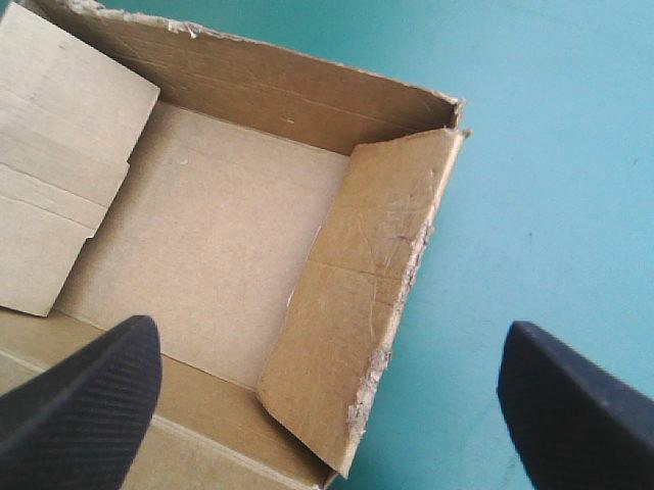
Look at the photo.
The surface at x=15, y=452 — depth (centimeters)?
approximately 6.8 cm
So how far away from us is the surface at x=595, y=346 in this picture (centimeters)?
approximately 32.2 cm
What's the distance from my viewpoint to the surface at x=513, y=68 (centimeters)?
approximately 37.1 cm
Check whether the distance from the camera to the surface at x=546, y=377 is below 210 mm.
yes
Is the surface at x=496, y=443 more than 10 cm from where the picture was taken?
yes
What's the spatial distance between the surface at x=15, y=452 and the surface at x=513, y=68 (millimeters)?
approximately 379 mm
